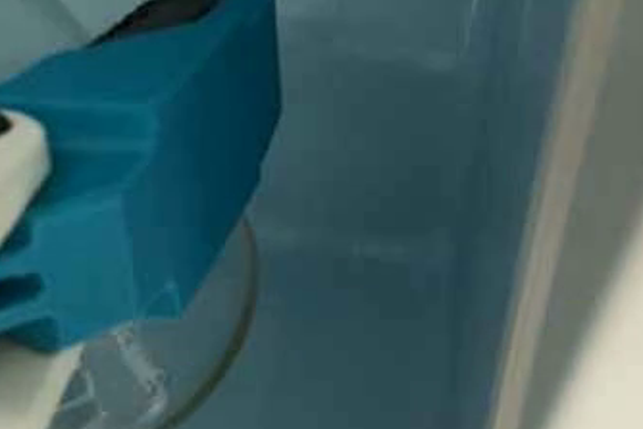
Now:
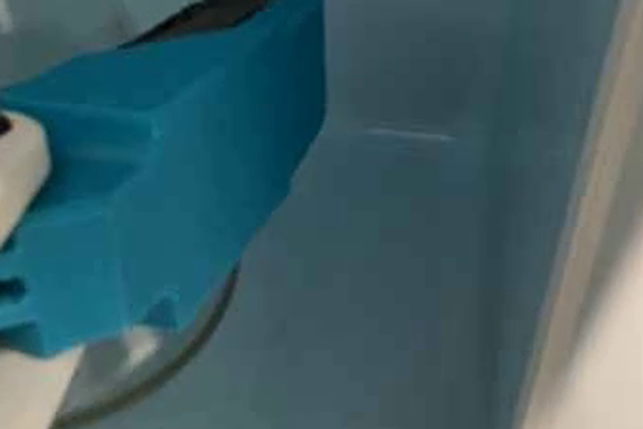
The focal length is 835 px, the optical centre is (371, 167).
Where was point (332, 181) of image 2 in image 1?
[291, 315]
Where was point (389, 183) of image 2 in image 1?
[346, 316]
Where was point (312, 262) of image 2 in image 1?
[268, 402]
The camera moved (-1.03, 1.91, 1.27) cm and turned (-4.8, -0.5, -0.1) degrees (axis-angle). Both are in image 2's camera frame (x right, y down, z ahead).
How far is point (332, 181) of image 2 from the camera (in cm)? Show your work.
Same point in image 1: (291, 315)
Lens distortion: small
Without the rotation = (291, 315) rotated by (4.8, 0.5, 0.1) degrees = (299, 244)
Parallax in y = 244 - 181 = 63 px
Pixels from centre = 244 - 167 = 77 px
Depth = (focal length * move down - pixels from centre * move ahead) / parallax = (835 * 1.91 - 77 * 1.27) / 63 = (1594.85 - 97.79) / 63 = 1497.06 / 63 = 23.8 cm
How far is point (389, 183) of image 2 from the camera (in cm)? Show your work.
Same point in image 1: (346, 316)
Lens distortion: small
Without the rotation = (346, 316) rotated by (4.8, 0.5, 0.1) degrees = (353, 245)
Parallax in y = 245 - 183 = 62 px
Pixels from centre = 245 - 167 = 78 px
Depth = (focal length * move down - pixels from centre * move ahead) / parallax = (835 * 1.91 - 78 * 1.27) / 62 = (1594.85 - 99.06) / 62 = 1495.79 / 62 = 24.1 cm
